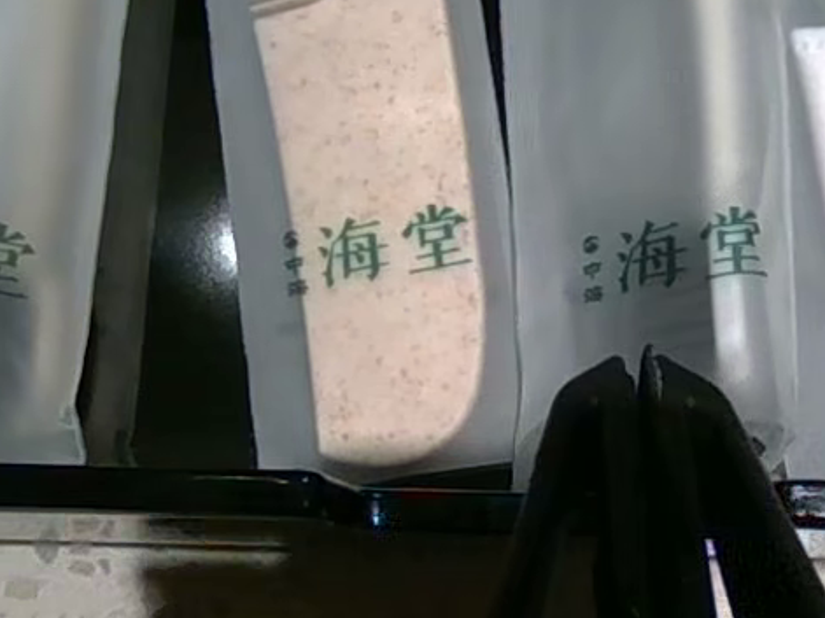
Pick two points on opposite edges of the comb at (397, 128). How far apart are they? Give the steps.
Physical size ≈ 2.5 cm
Endpoints: (278, 148), (463, 118)
Size in pixels = √((463 - 278)² + (148 - 118)²) = 187 px
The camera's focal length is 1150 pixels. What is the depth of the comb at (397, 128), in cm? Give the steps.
Depth = focal length × physical size / size in pixels = 1150 × 2.5 / 187 = 15.4 cm
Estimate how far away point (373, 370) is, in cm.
14.7
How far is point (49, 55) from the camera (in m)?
0.152
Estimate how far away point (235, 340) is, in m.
0.166
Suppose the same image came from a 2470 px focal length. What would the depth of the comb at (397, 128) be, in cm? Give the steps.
Depth = focal length × physical size / size in pixels = 2470 × 2.5 / 187 = 33.0 cm
